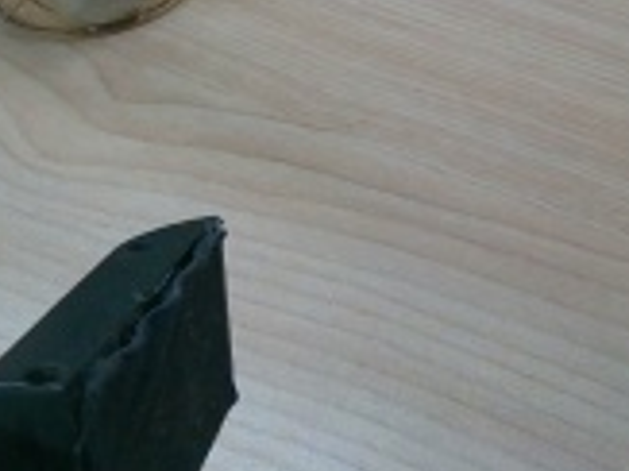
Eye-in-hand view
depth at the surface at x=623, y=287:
18.0 cm
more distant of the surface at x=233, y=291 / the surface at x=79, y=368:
the surface at x=233, y=291
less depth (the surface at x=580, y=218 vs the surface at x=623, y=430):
the surface at x=623, y=430
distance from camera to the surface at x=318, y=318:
18.7 cm
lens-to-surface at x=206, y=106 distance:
23.2 cm
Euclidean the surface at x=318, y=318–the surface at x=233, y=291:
2.1 cm
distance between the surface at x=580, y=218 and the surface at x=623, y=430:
5.4 cm
